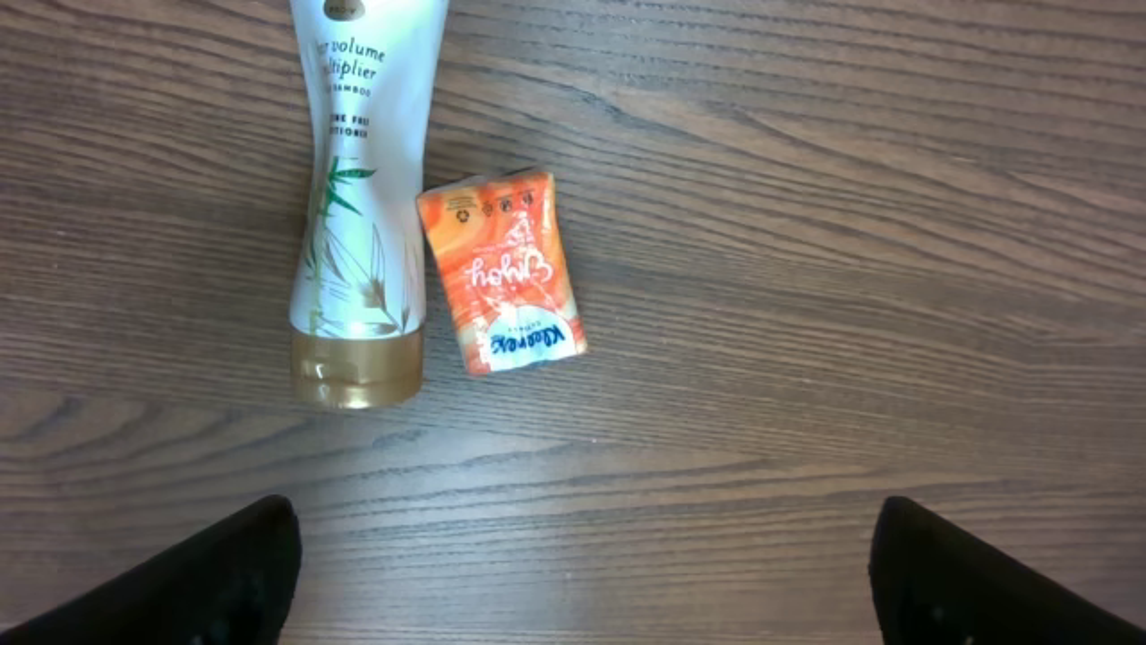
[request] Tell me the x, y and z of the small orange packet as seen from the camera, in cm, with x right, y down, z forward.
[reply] (-3.2, -4.0, 21.5)
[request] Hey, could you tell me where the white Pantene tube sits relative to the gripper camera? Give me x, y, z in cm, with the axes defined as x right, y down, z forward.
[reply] (-6.2, -8.5, 17.2)
